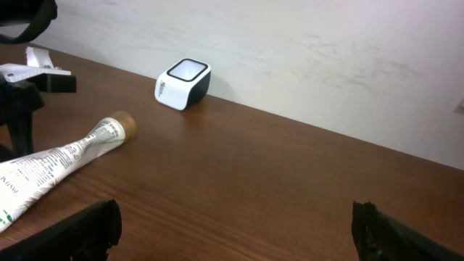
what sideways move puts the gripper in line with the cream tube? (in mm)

left 231 millimeters

